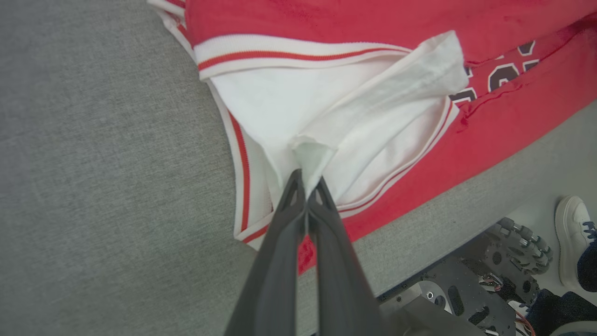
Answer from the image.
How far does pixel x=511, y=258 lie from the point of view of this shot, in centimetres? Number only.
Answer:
42.8
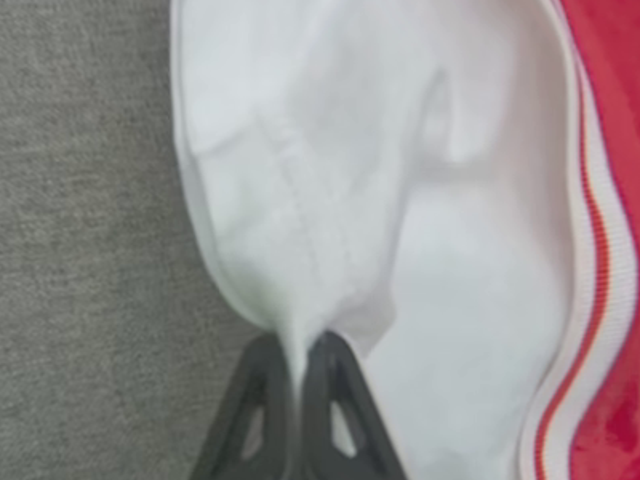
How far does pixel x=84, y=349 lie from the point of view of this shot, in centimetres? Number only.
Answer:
14.4
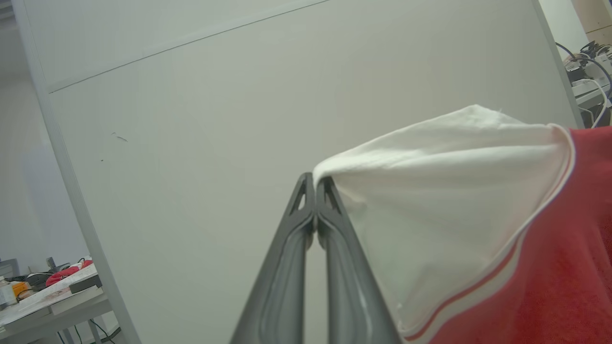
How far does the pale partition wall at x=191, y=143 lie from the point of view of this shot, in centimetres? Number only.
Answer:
46.7
